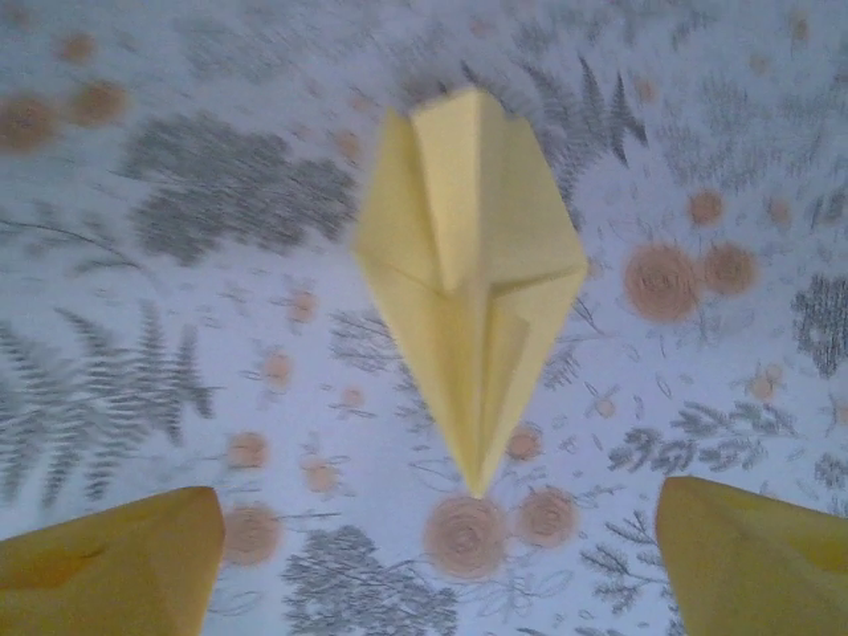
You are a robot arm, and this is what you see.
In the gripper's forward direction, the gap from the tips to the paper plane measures 161 millimetres.
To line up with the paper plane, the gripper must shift right.
